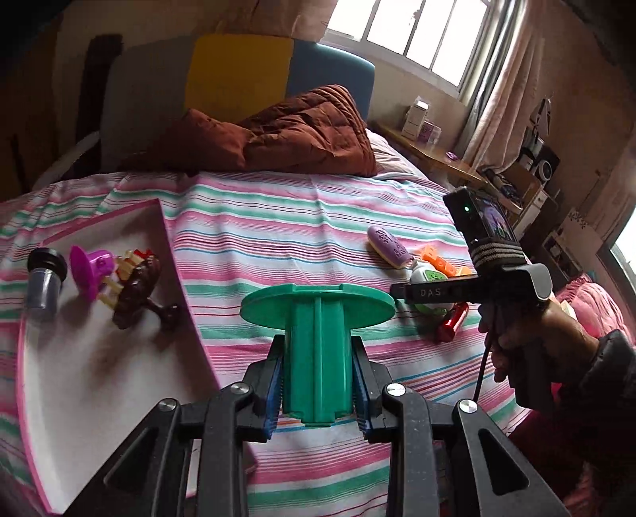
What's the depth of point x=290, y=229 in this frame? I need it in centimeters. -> 31.7 centimeters
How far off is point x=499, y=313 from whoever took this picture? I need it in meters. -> 0.156 meters
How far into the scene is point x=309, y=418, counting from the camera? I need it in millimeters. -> 80 millimeters
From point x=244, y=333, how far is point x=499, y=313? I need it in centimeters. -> 21.3 centimeters
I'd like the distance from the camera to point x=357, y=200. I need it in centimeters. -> 41.5 centimeters
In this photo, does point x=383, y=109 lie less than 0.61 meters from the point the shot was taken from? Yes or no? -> no
